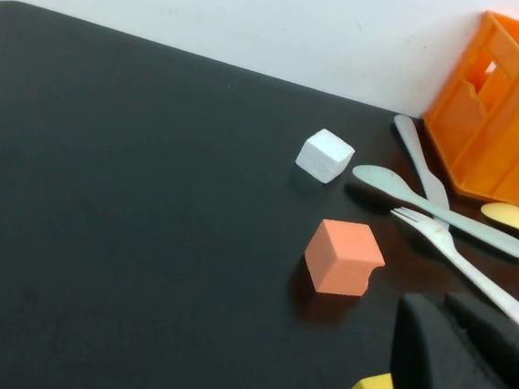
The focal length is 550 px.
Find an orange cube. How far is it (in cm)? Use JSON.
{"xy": [341, 253], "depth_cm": 36.1}
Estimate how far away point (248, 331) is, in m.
0.339
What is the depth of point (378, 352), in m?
0.358
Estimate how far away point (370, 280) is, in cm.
40.7
